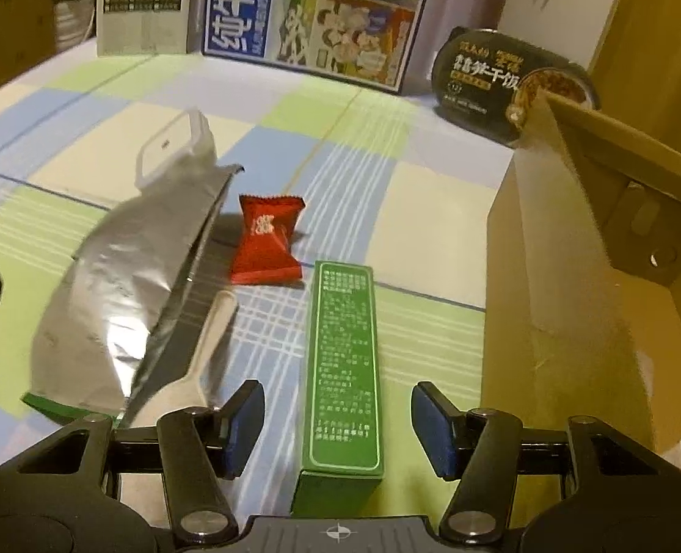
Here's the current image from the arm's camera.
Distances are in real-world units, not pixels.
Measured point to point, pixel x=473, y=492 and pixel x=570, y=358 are 10.5 cm apart.
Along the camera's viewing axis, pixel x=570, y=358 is 14.8 cm out.
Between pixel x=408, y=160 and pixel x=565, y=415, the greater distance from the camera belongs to pixel x=408, y=160.
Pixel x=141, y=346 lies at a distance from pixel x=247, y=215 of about 14.0 cm.
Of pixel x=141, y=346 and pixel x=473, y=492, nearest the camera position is pixel x=473, y=492.
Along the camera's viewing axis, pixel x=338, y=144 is 43.5 cm out.
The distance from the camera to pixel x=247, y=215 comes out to 30.2 cm.
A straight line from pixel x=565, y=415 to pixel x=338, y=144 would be 35.3 cm long.
